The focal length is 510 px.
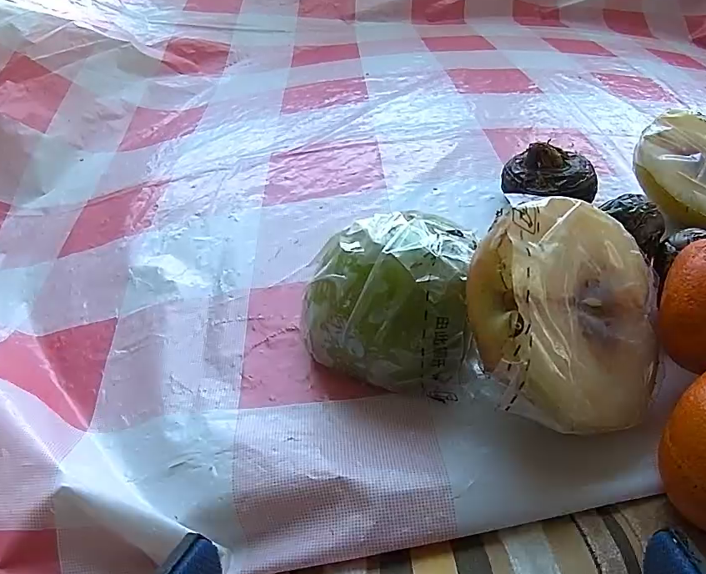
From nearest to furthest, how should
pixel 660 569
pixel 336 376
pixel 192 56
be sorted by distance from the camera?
1. pixel 660 569
2. pixel 336 376
3. pixel 192 56

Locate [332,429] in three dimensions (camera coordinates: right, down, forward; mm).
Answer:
(-6, 39, 138)

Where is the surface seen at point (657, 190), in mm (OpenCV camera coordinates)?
(122, -45, 183)

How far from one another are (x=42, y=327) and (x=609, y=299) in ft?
0.711

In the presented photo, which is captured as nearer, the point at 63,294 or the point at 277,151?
the point at 63,294

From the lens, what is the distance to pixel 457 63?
14.39 inches

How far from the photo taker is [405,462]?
126 millimetres

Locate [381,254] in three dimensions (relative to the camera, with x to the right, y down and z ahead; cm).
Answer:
(0.8, -0.9, 14.0)

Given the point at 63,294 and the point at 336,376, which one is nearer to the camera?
the point at 336,376

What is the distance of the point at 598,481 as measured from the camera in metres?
0.114

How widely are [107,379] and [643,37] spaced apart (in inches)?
23.76

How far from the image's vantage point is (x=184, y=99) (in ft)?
1.205

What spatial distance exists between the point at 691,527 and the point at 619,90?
0.324 m

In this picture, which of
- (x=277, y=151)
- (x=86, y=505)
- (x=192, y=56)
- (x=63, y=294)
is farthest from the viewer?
(x=192, y=56)

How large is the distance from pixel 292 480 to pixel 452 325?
2.29 inches

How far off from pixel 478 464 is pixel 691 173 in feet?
0.514

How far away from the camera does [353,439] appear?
13.5cm

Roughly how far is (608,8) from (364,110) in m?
0.411

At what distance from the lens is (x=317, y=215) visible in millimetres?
221

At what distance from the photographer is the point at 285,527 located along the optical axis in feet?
0.388

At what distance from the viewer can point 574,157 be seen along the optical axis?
0.659 ft

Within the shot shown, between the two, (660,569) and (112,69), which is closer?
(660,569)

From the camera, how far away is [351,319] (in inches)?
5.53
